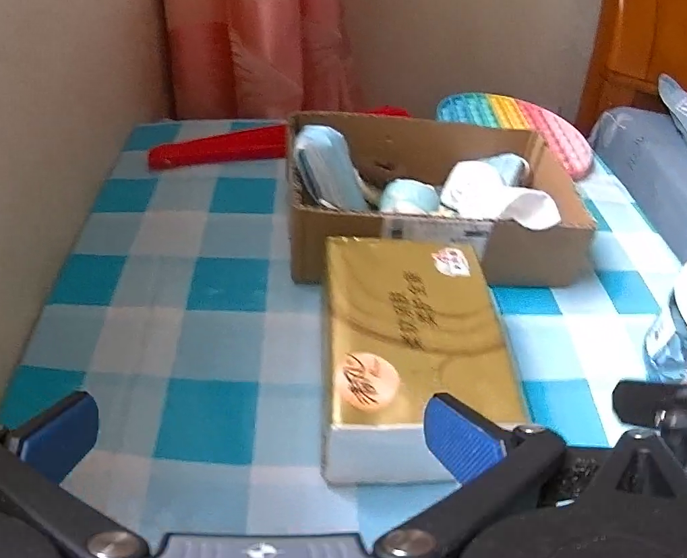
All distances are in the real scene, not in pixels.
Give an estimate of the distance between point (x=437, y=475) and point (x=243, y=497). A rough figure will do. 4 in
Give an estimate of the distance between point (x=476, y=78) and point (x=193, y=271). A rough figure will do. 43 in
Give an estimate of the distance between point (x=273, y=148) and point (x=410, y=284). A rough figure will do. 10 in
Relative to point (x=193, y=271), how far back does point (x=273, y=148) sit? A rough figure will do. 5 in
What depth would a depth sensor at the camera report for point (x=476, y=78)? A rough figure will do. 47 in
Looking at this photo, what's the depth of point (x=212, y=190)? A rough figure will do. 17 in
Could you estimate how far point (x=410, y=284) is from the camera? A rough figure will do. 11 in
